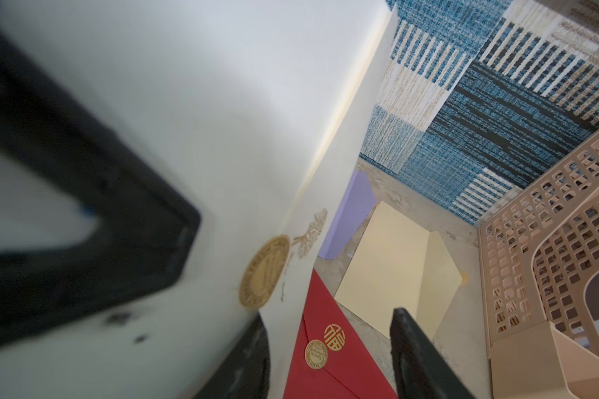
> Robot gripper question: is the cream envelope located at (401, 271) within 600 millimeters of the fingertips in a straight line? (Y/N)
Y.
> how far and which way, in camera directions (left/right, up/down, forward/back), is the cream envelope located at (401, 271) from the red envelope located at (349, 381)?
90 millimeters right; 68 millimeters up; 125 millimeters forward.
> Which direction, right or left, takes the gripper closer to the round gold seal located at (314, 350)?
Left.
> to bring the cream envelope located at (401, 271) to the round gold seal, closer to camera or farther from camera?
Closer.
